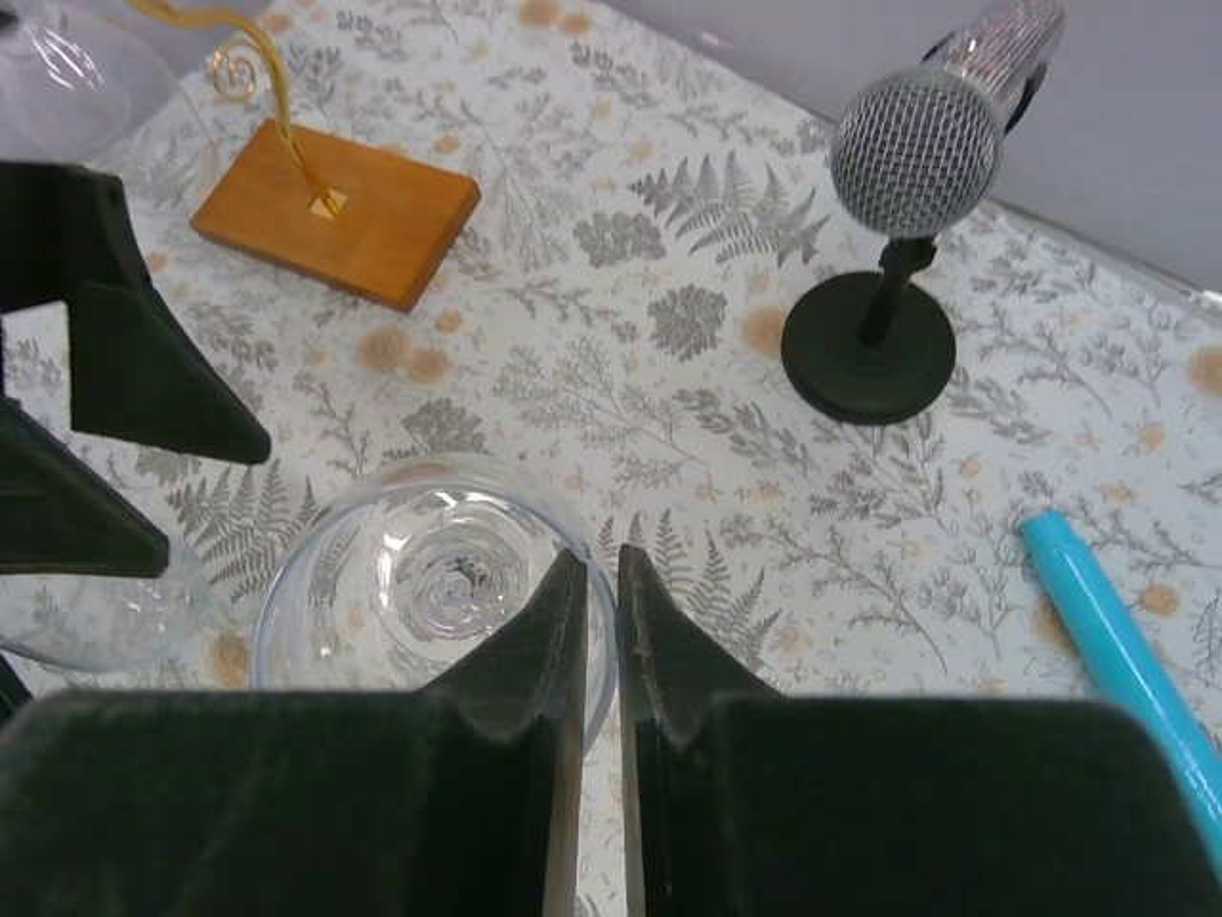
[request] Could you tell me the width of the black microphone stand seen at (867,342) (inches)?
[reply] 4.5 inches
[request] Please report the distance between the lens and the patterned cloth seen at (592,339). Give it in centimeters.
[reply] 54.9 centimeters
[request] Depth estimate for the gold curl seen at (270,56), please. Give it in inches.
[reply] 19.6 inches
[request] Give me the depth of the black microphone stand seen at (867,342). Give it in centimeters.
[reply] 49.9 centimeters
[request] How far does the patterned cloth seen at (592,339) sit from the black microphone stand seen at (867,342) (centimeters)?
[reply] 19.1 centimeters
